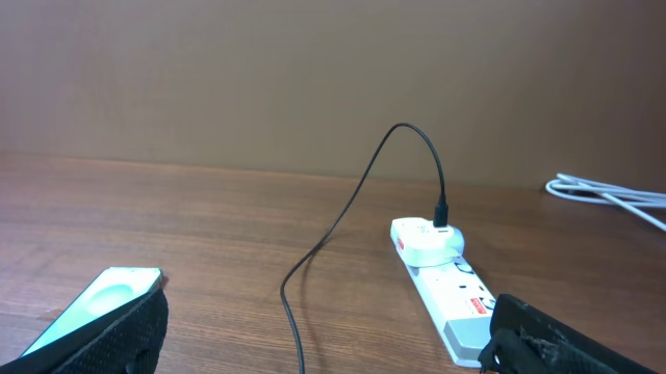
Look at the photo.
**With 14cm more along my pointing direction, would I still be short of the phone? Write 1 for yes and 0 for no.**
1

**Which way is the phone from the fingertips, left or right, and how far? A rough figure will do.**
Left by 22cm.

